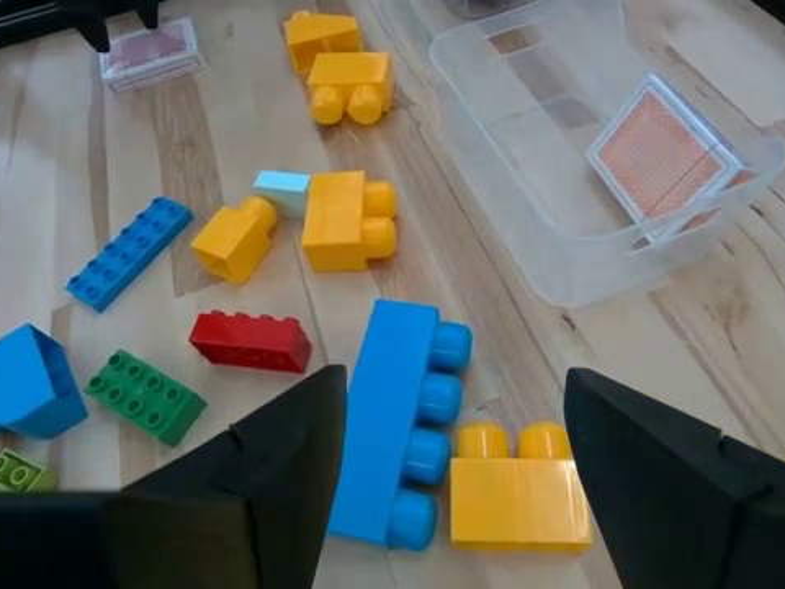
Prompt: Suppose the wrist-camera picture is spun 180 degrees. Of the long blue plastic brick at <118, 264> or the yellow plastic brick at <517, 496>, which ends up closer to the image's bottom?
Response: the long blue plastic brick

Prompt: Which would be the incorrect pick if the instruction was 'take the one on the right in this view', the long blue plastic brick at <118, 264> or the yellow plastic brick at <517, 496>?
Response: the long blue plastic brick

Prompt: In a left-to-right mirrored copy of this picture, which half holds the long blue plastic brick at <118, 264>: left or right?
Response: right

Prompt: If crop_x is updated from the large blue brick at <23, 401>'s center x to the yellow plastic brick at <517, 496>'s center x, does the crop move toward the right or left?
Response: right

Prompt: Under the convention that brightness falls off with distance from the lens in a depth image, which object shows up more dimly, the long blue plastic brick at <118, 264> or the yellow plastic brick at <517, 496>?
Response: the long blue plastic brick

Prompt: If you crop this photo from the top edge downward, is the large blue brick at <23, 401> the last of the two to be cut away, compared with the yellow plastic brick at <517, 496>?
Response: no

